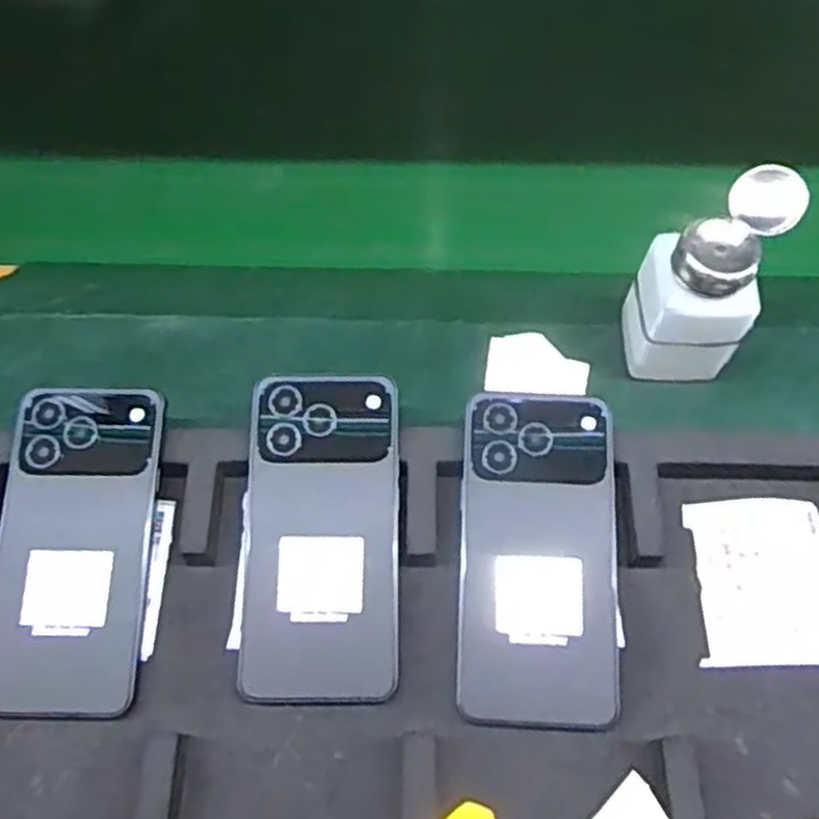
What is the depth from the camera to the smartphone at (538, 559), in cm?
39.8
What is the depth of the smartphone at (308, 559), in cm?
40.3
